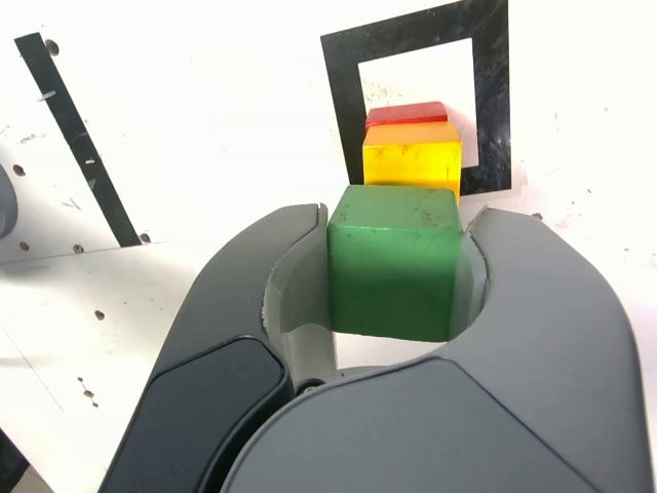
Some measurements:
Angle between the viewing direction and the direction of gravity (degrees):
30
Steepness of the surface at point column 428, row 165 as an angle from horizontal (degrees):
13
